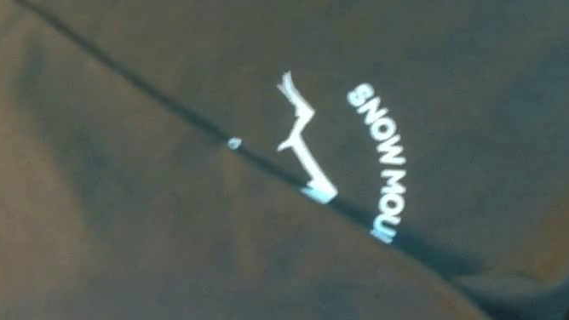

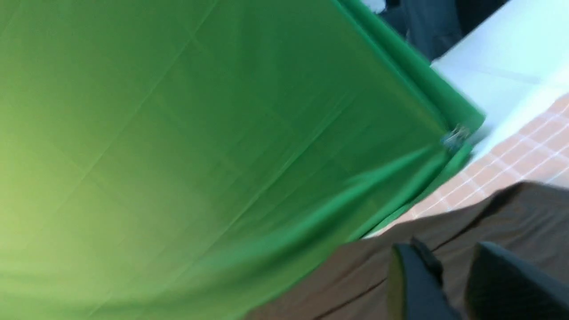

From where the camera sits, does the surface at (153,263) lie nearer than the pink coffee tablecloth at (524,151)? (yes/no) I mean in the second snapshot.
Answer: no
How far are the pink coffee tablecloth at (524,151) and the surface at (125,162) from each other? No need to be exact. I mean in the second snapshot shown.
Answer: 64 centimetres
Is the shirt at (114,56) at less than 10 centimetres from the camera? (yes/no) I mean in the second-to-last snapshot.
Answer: no
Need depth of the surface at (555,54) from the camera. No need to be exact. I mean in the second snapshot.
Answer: 76 centimetres
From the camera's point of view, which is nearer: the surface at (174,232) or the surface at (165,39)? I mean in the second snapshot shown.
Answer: the surface at (165,39)
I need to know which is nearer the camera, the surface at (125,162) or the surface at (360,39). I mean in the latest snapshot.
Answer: the surface at (360,39)
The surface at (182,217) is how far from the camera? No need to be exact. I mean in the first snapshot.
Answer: 32 centimetres
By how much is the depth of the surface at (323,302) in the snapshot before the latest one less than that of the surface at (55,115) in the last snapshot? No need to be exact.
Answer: 38 centimetres
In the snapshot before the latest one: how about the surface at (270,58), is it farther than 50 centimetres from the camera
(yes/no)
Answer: no
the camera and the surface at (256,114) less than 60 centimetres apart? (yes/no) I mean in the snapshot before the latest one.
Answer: yes
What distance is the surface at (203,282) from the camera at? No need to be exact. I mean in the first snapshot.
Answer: 32 centimetres
